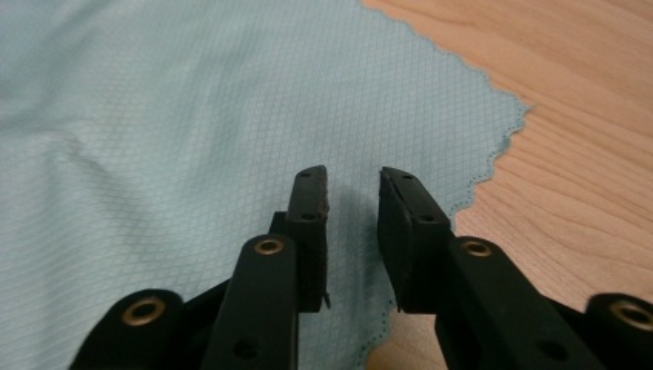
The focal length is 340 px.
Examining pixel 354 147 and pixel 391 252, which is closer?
pixel 391 252

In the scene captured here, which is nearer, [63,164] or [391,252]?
[391,252]

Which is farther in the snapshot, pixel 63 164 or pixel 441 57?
pixel 441 57

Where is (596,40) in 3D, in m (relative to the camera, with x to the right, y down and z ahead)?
(0.122, -0.065, 0.150)

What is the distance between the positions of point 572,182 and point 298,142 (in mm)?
101

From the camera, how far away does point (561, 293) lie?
0.344ft

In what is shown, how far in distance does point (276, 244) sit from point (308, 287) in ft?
0.042

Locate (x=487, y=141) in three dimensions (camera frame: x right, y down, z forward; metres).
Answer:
(0.061, -0.017, 0.127)

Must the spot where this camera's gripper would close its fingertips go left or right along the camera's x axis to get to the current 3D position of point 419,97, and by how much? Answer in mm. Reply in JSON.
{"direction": "right", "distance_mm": 29}

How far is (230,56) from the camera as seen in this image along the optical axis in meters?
0.141

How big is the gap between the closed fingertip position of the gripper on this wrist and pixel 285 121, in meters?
0.042

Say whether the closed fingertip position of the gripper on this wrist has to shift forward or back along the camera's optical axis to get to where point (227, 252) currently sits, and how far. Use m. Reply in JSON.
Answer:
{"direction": "back", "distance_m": 0.020}

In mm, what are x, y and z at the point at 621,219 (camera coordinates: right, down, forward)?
(103, 12, 115)

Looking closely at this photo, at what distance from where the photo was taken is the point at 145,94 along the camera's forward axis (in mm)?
132

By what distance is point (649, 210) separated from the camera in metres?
0.117

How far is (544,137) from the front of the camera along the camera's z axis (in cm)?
12.8

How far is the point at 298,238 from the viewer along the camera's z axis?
0.072 metres

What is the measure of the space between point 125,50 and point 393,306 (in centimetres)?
14.7

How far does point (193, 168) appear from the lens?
0.389ft

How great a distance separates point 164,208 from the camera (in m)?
0.114

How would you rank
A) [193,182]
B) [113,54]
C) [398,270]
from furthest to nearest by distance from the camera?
1. [113,54]
2. [193,182]
3. [398,270]

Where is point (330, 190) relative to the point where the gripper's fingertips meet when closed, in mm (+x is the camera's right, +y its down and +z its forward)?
(-8, -5, -11)

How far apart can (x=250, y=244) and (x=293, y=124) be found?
6.8cm

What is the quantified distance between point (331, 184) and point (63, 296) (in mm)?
81

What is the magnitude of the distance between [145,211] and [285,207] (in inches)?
2.00

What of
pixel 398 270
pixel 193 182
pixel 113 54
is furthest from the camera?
pixel 113 54

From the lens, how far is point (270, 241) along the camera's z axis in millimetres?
70
